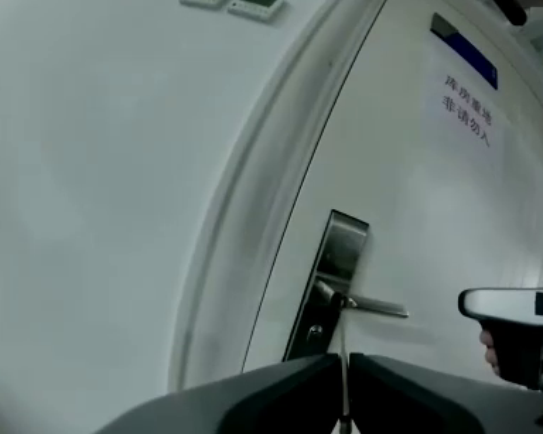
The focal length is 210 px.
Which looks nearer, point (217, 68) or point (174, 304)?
point (174, 304)

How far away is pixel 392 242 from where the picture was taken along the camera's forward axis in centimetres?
32.9

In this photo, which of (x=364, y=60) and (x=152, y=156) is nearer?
(x=152, y=156)

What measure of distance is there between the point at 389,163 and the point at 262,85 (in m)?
0.249

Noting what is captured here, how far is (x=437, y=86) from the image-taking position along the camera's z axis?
0.368 meters

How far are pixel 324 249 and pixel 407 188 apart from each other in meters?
0.199

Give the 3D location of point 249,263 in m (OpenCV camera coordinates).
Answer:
(-0.032, 0.065, 0.306)

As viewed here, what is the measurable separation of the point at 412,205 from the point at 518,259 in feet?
1.446

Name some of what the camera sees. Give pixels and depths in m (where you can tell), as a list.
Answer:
- key (344,380)
- lock plate (331,273): 0.312 m

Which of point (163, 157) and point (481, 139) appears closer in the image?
point (163, 157)

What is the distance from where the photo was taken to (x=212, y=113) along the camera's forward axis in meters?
0.329

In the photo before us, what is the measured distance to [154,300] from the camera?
0.294 m

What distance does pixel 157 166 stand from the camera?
0.318 metres

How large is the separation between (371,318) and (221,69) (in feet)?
1.625

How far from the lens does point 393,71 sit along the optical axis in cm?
36.6

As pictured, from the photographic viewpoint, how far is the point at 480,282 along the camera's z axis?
32.5 cm

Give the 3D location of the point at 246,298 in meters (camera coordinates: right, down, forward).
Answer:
(-0.040, 0.118, 0.305)

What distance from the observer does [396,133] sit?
35.1 centimetres
